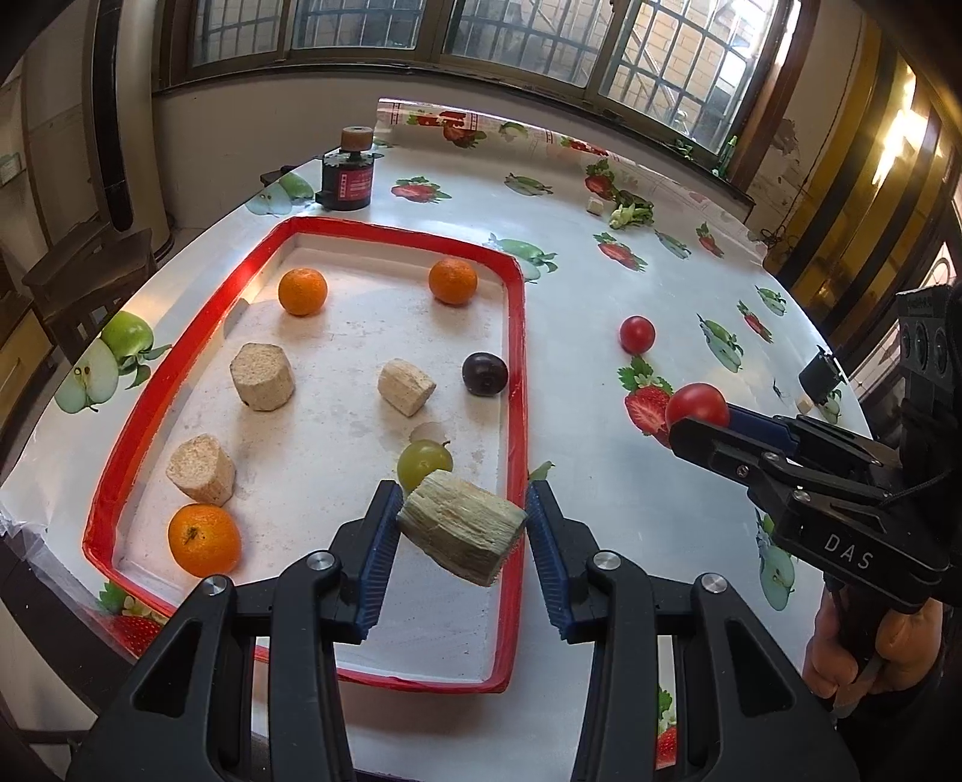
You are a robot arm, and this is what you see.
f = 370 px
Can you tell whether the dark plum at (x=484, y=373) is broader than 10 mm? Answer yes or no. Yes.
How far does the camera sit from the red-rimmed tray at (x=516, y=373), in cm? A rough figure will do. About 23 cm.
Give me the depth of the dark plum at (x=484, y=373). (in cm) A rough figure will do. About 22 cm.
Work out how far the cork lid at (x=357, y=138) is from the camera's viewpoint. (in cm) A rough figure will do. About 30 cm.
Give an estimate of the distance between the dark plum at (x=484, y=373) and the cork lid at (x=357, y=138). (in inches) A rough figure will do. About 11 in.
